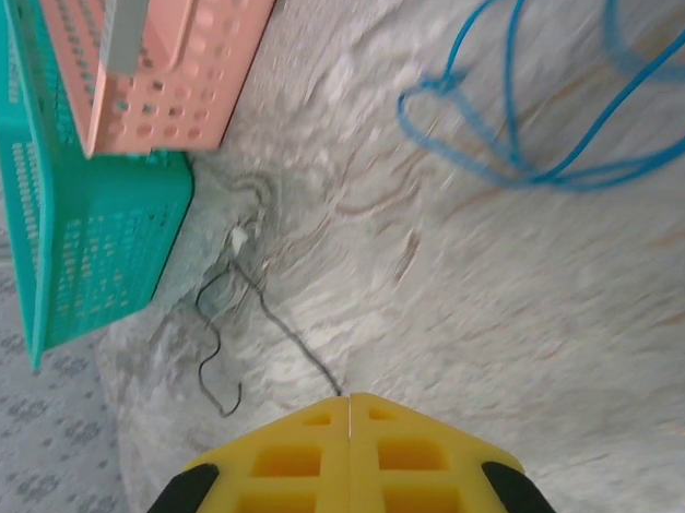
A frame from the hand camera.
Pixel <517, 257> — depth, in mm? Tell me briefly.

The z-distance from the camera to pixel <517, 257> is 143 mm.

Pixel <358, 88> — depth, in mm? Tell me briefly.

The z-distance from the camera to pixel <358, 88> is 192 mm.

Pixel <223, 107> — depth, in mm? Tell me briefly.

The z-distance from the camera to pixel <223, 107> is 271 mm.

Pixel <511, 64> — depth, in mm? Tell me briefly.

The z-distance from the camera to pixel <511, 64> is 138 mm.

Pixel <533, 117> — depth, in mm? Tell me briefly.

The z-distance from the camera to pixel <533, 117> is 135 mm.

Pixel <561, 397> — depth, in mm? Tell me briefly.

The z-distance from the camera to pixel <561, 397> is 135 mm.

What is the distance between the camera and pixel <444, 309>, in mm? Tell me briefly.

Looking through the camera, pixel <444, 309> is about 167 mm away.

